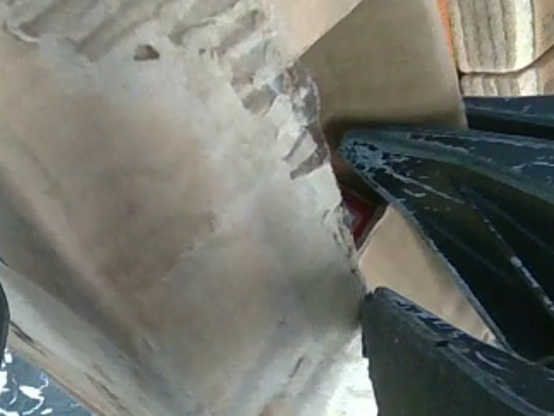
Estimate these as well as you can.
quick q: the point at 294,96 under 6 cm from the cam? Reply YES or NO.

NO

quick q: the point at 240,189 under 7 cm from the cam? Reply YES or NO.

NO

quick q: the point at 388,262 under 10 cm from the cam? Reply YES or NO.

NO

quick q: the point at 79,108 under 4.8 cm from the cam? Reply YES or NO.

NO

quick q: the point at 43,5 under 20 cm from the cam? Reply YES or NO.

YES

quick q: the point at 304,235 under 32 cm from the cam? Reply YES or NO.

YES

